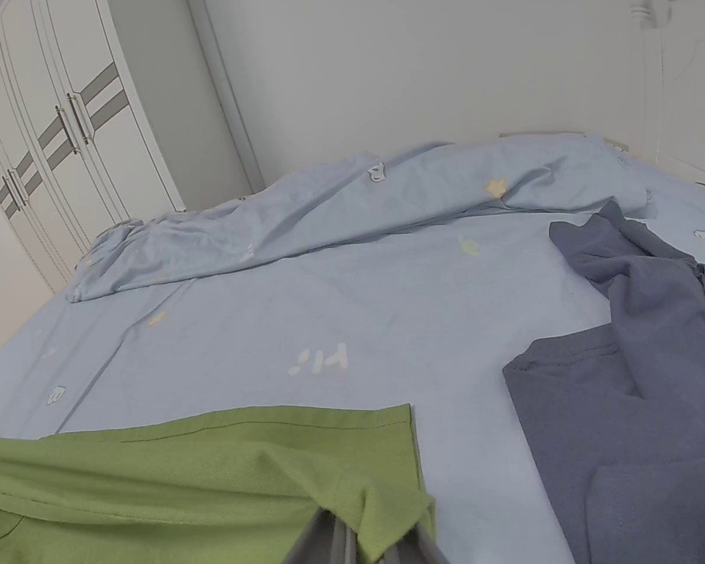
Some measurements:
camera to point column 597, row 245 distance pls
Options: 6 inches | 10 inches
10 inches
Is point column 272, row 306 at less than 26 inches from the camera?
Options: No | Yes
Yes
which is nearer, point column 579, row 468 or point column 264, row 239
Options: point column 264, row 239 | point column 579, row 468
point column 579, row 468
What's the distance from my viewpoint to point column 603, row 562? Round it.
3 inches
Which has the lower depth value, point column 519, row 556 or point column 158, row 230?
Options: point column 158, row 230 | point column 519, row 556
point column 519, row 556
